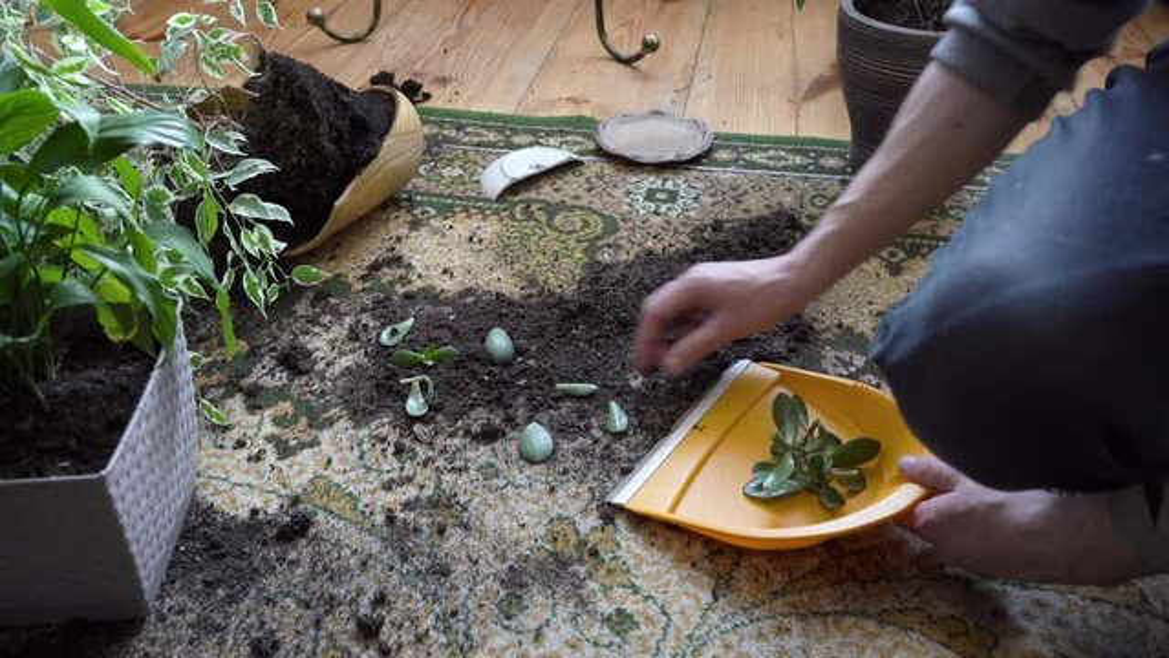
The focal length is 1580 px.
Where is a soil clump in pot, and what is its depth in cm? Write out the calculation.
Location: (310, 139)
Edges: (302, 242), (313, 68)
Size in pixels = √((313 - 302)² + (242 - 68)²) = 174 px
Actual size ≈ 15.7 cm
Distance from the camera = focal length × actual size / size in pixels = 1580 × 15.7 / 174 = 142.6 cm
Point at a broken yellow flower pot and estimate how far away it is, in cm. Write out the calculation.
Location: (377, 170)
Edges: (299, 254), (418, 114)
Size in pixels = √((418 - 299)² + (254 - 114)²) = 184 px
Actual size ≈ 17.1 cm
Distance from the camera = focal length × actual size / size in pixels = 1580 × 17.1 / 184 = 146.8 cm
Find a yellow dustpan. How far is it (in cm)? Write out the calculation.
Location: (745, 441)
Edges: (610, 496), (921, 445)
Size in pixels = √((921 - 610)² + (496 - 445)²) = 315 px
Actual size ≈ 23.9 cm
Distance from the camera = focal length × actual size / size in pixels = 1580 × 23.9 / 315 = 119.9 cm
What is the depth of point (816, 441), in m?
1.20
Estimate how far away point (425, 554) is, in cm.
115.1
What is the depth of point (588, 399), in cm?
126.8
